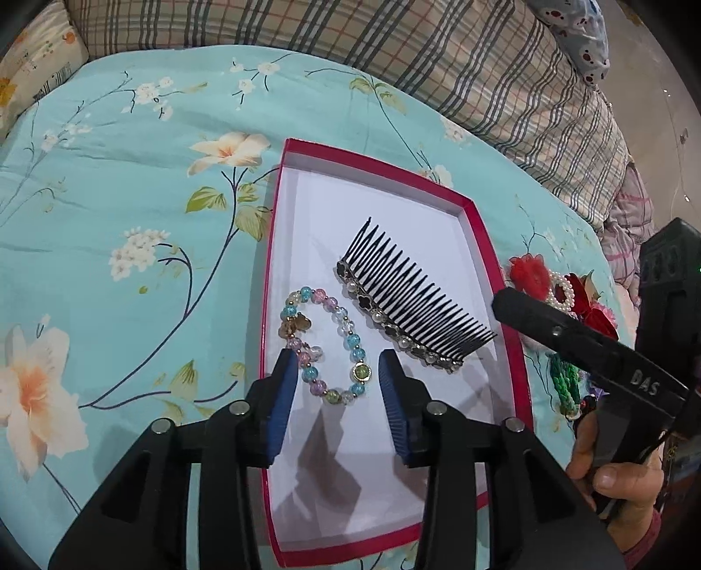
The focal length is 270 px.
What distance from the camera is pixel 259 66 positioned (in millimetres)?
225

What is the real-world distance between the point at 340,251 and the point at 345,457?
0.458ft

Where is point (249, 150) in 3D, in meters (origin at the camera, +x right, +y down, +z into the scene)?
(-0.077, -0.120, 0.206)

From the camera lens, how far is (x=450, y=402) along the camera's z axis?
0.175 m

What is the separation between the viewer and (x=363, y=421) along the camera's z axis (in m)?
0.149

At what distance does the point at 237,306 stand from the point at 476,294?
21.2 centimetres

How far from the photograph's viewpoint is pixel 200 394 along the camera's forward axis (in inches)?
4.88

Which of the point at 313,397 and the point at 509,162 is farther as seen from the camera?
the point at 509,162

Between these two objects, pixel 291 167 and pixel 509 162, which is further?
pixel 509 162

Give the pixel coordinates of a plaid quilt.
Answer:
[438, 57]

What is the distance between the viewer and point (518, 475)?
0.045m

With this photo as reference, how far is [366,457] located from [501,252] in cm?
27.2

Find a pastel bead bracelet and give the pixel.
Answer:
(346, 325)

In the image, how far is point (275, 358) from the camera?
0.146 metres

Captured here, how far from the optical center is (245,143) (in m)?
0.207

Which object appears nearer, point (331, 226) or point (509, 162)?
point (331, 226)

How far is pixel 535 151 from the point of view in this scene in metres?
0.382

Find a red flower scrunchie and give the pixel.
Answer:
(530, 272)

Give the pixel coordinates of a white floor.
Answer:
(656, 95)

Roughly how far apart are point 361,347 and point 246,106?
244 millimetres

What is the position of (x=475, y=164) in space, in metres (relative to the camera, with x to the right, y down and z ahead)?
(0.195, -0.173, 0.318)
